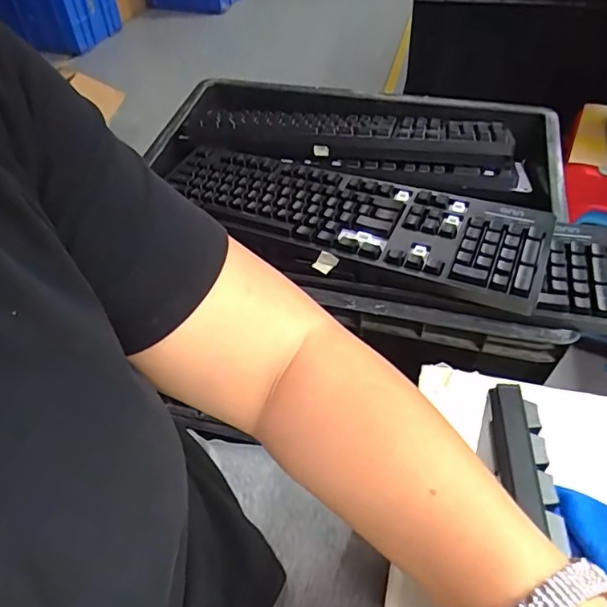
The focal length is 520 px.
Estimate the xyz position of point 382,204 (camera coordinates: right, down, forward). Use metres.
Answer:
(0.089, -0.111, 0.580)

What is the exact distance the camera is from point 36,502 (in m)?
0.173

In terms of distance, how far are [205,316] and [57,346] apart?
0.076 metres

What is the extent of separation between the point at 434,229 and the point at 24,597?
482mm

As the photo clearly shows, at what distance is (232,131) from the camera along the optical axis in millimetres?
736

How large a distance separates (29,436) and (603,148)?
132.1cm

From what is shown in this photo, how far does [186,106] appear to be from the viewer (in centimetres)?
79.7

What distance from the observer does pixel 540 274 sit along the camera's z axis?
1.677 feet

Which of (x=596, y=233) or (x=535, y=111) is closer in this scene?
(x=596, y=233)

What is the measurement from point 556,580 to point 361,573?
0.268 metres

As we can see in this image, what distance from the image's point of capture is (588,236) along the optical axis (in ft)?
1.757

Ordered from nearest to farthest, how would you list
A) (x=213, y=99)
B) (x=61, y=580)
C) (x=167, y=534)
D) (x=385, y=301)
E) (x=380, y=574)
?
(x=61, y=580)
(x=167, y=534)
(x=380, y=574)
(x=385, y=301)
(x=213, y=99)

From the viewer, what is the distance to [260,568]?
414 millimetres

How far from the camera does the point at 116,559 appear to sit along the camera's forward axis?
0.660 ft

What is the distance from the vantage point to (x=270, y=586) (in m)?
0.409

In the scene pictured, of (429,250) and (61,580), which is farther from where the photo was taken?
(429,250)

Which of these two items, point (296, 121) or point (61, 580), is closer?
point (61, 580)

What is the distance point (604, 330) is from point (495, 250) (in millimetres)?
122

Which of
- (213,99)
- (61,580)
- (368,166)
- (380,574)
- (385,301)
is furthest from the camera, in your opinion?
(213,99)

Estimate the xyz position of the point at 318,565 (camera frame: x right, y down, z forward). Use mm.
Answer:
(13, 226, 446)

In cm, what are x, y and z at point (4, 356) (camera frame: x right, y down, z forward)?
(-9.8, 1.7, 16.9)

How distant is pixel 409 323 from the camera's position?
0.525m

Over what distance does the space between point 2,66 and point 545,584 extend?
0.287 metres
